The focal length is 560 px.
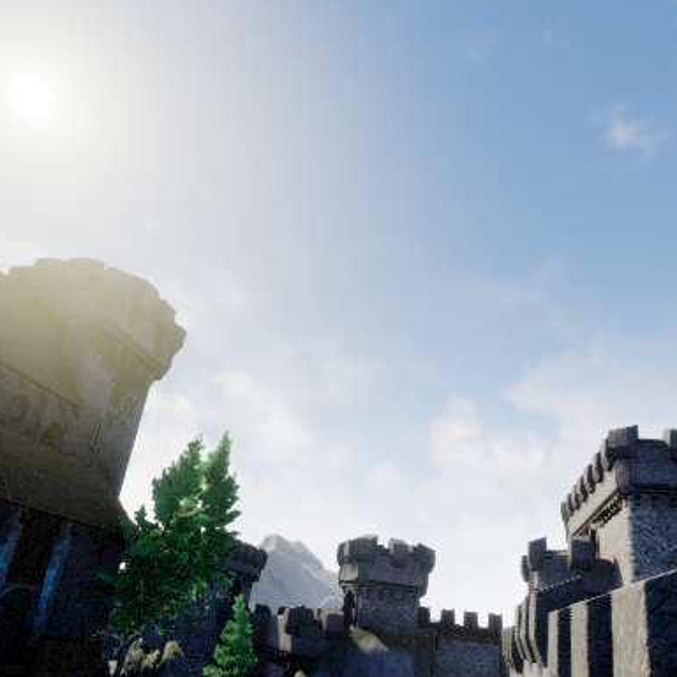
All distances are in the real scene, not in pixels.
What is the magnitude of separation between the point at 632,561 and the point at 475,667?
18374 mm

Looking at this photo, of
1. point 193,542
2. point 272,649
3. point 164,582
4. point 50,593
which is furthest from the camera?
point 272,649

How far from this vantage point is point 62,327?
110ft

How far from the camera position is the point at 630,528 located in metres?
30.5

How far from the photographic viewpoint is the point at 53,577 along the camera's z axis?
24176 millimetres

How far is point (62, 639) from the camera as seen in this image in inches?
905

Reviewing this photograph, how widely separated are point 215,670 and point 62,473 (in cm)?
1940

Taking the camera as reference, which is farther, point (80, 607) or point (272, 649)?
point (272, 649)

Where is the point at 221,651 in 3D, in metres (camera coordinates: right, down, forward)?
(-8.01, 21.74, 37.25)

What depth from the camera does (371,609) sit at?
41.7 metres

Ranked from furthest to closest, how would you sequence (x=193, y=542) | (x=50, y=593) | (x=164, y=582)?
(x=193, y=542), (x=164, y=582), (x=50, y=593)

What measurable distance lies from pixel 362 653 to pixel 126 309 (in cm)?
2807

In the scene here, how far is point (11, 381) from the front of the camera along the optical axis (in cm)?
2707

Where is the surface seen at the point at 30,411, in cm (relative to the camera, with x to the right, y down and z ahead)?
(-1448, 373, 2798)

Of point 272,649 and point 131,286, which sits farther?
point 272,649

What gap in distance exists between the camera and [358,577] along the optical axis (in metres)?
42.4

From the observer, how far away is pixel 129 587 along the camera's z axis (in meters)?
26.2

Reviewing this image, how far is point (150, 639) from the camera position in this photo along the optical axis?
51552 mm

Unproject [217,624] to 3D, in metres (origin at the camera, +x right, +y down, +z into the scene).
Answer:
(-11.60, 28.06, 52.80)

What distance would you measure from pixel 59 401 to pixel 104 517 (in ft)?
20.6

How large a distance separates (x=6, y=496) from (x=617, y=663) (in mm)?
22987

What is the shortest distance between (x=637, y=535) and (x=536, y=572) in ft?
29.4

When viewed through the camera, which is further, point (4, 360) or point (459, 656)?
point (459, 656)
